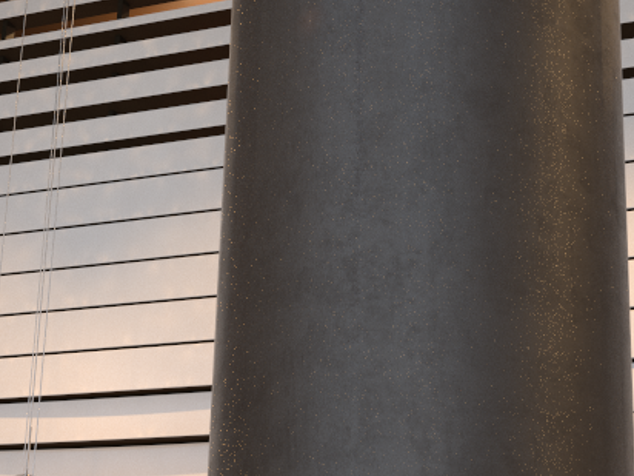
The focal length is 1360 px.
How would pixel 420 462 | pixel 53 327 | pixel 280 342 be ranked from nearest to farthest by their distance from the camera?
pixel 420 462 → pixel 280 342 → pixel 53 327

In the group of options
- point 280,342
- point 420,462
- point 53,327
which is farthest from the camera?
point 53,327

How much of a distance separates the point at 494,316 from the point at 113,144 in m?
4.77

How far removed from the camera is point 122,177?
18.3 ft

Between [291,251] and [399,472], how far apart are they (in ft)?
0.70

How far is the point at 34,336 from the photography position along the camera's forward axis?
5.00 m

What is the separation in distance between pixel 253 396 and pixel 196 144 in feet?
14.6

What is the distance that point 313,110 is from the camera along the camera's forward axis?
1.16 m

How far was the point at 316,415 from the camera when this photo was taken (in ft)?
3.47

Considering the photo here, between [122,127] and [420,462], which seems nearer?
[420,462]

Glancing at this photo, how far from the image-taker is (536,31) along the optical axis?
117 cm

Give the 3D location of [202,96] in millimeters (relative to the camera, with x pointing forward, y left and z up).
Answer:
(5684, 477, 582)

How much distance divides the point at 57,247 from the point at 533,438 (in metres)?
4.70

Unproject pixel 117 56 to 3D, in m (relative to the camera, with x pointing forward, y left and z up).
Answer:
(5.81, 0.85, 0.76)

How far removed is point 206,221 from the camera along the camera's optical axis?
17.6 ft

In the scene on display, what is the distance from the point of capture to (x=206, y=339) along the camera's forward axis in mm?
5191

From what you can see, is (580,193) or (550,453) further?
(580,193)

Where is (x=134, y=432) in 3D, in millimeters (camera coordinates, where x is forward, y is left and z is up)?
(5222, 711, -755)

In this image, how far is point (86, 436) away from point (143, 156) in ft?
3.84

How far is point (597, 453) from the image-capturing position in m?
1.08

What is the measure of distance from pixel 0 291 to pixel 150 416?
90cm

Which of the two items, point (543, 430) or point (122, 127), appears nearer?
point (543, 430)

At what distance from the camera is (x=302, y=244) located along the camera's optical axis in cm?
112
